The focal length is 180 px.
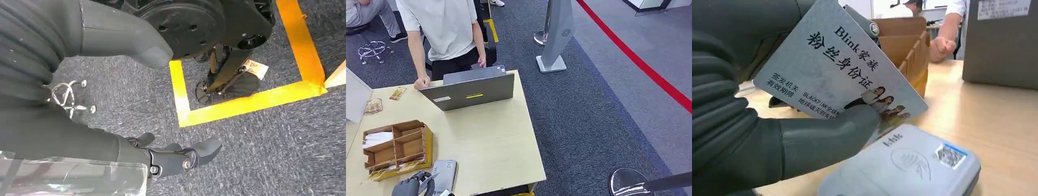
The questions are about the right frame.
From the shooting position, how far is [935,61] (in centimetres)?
56.6
